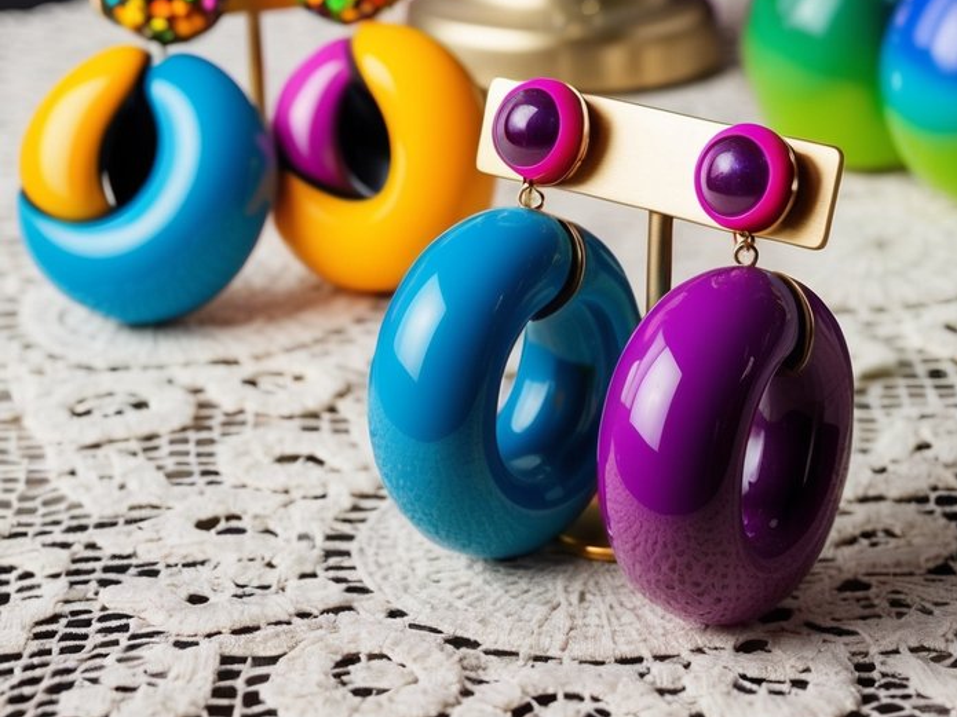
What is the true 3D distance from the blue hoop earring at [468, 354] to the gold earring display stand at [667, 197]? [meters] roughly 0.032 m
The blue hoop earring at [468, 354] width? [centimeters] roughly 3.0 cm
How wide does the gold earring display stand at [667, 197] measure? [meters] roughly 0.047 m
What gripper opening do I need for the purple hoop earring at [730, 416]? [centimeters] roughly 3.0 cm
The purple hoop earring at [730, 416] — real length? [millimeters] roughly 62 mm
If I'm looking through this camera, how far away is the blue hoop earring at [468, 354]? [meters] roughly 0.389 m
